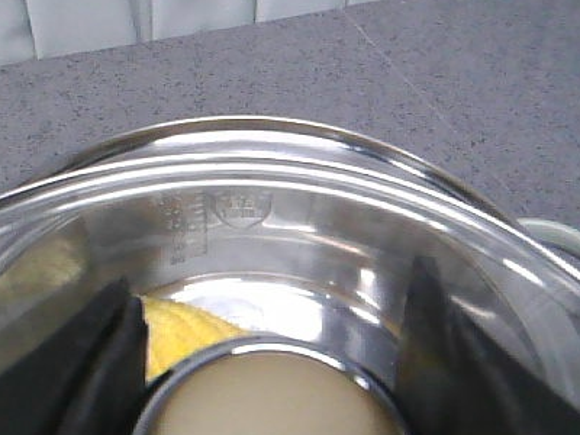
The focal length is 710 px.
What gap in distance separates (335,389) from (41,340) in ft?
0.35

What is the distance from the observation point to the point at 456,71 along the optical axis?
596mm

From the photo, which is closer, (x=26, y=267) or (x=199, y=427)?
(x=199, y=427)

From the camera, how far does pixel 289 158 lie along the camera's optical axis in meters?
0.20

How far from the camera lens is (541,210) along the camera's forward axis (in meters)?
0.48

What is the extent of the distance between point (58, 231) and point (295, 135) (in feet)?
0.49

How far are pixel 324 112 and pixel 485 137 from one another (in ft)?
0.40

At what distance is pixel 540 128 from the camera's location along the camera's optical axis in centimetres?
55.0

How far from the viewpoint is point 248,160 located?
0.20 meters

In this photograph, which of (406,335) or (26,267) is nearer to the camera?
(406,335)

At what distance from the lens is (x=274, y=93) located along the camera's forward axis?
557mm

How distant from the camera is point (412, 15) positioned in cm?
65.6

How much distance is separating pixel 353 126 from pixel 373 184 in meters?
0.34

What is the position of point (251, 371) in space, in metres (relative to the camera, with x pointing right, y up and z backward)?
(-0.006, -0.023, -0.109)

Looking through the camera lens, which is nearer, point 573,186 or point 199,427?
point 199,427

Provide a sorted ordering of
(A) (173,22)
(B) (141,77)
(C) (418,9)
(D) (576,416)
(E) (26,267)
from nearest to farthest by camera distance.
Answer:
(D) (576,416) → (E) (26,267) → (B) (141,77) → (A) (173,22) → (C) (418,9)

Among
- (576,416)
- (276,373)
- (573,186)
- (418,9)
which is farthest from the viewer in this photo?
(418,9)

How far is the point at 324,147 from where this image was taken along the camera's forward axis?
1.041 ft

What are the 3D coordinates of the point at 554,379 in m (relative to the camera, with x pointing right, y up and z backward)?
(0.070, -0.042, -0.191)

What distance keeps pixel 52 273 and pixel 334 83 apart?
41.8 cm

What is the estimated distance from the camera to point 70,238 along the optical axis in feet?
0.62

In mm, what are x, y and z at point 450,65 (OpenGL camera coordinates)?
(137, 129, -603)

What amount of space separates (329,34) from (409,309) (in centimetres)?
53.1
